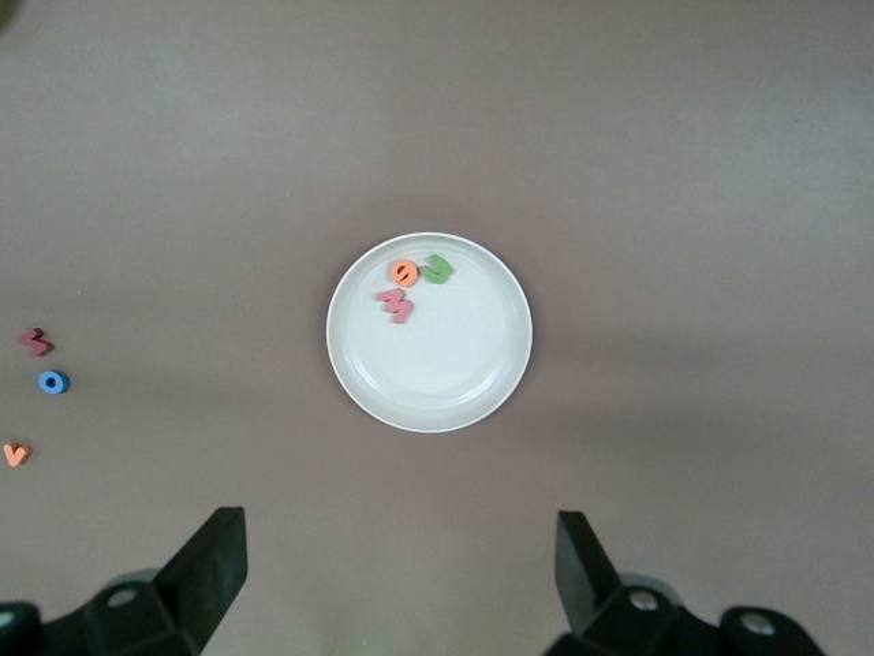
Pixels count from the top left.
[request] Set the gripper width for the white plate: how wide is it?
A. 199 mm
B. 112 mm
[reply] A.
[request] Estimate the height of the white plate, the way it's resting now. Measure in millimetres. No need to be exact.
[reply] 19 mm
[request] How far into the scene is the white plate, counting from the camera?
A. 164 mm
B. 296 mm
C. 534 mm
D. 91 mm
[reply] C.
